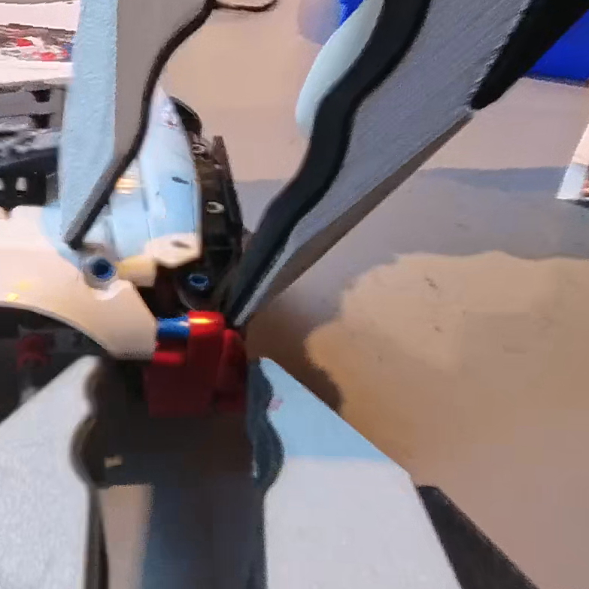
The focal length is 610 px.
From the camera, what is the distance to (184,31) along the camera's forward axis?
117 mm

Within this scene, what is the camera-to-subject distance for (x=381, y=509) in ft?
0.29

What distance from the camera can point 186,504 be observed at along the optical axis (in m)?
0.16

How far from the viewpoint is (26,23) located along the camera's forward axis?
0.42m
